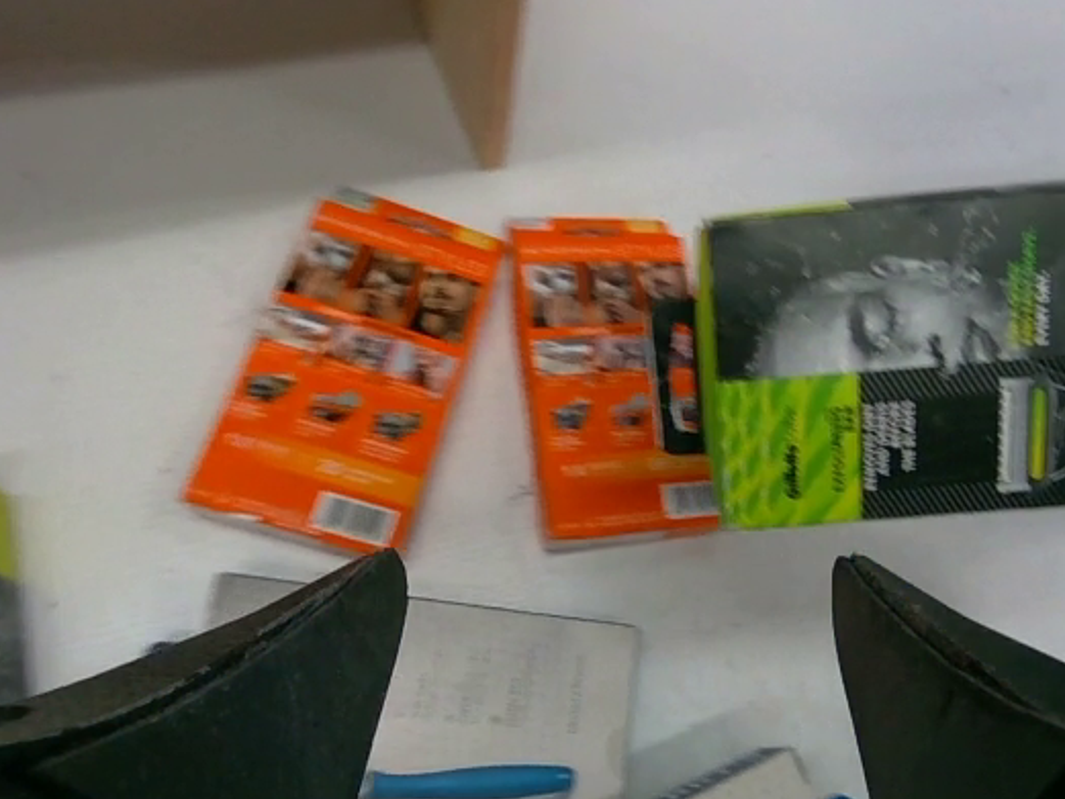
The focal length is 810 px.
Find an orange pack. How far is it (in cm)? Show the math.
Pixel: (321, 444)
Edge pixels: (255, 340), (448, 407)
Span in pixels = √((448 − 255)² + (407 − 340)²) = 204 px
Real span ≈ 9.8 cm
Distance from the camera = focal length × real span / span in pixels = 810 × 9.8 / 204 = 38.9 cm
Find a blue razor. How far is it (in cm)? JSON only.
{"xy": [477, 783], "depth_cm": 34.1}
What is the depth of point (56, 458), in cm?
37.4
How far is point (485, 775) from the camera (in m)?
0.34
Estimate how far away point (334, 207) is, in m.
0.42
